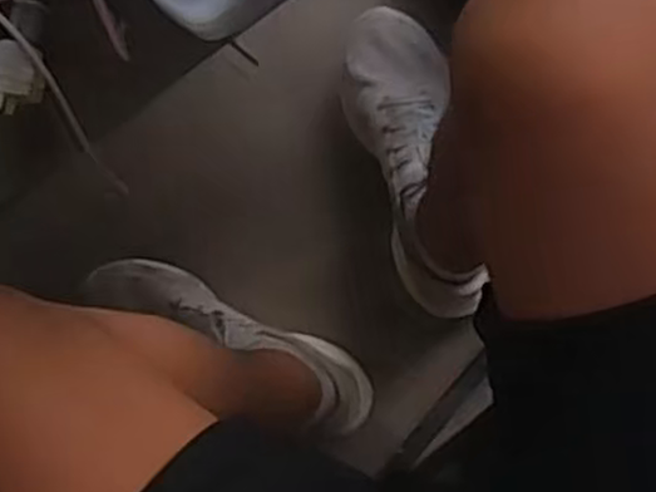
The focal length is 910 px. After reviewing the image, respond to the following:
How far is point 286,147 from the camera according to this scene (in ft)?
2.896

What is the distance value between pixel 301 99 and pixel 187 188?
14.0 cm

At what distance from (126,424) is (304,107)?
20.67 inches

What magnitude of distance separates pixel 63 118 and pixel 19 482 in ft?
1.131

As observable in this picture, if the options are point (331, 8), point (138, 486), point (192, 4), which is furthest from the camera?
point (331, 8)

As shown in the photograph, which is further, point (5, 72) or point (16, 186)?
point (16, 186)

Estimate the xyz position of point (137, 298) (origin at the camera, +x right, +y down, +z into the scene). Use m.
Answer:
(-0.173, 0.047, 0.813)

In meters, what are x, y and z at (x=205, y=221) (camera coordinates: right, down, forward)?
(-0.121, -0.024, 0.892)

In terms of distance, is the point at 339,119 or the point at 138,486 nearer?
the point at 138,486

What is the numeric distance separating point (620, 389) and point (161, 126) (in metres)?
0.552

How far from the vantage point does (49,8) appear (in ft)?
2.072

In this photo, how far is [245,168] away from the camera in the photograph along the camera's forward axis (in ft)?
2.909

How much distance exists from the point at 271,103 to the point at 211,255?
0.523ft

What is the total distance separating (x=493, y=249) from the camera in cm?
37.6

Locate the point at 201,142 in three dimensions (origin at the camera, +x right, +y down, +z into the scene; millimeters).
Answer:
(-123, -100, 876)

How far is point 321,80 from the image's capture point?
34.10 inches

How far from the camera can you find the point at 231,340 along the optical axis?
2.536ft

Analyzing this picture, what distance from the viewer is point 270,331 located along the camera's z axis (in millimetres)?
784

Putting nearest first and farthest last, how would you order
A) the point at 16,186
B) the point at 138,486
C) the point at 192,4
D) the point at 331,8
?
the point at 138,486 → the point at 192,4 → the point at 16,186 → the point at 331,8

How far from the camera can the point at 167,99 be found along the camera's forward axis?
86.2cm

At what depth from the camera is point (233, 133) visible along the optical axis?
877 mm

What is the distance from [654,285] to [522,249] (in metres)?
0.047

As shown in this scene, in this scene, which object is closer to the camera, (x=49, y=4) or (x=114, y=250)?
(x=49, y=4)
